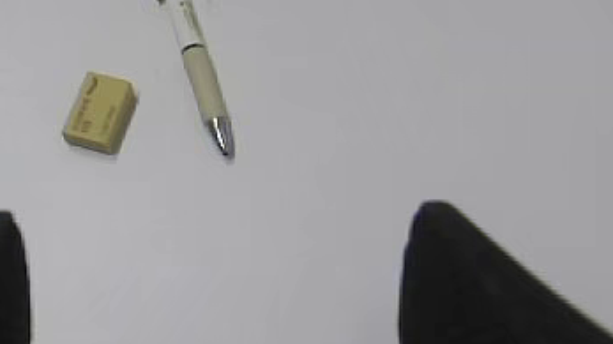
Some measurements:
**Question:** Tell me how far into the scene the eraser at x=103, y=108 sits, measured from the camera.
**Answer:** approximately 0.372 m

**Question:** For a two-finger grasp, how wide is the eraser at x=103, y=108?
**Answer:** approximately 0.024 m

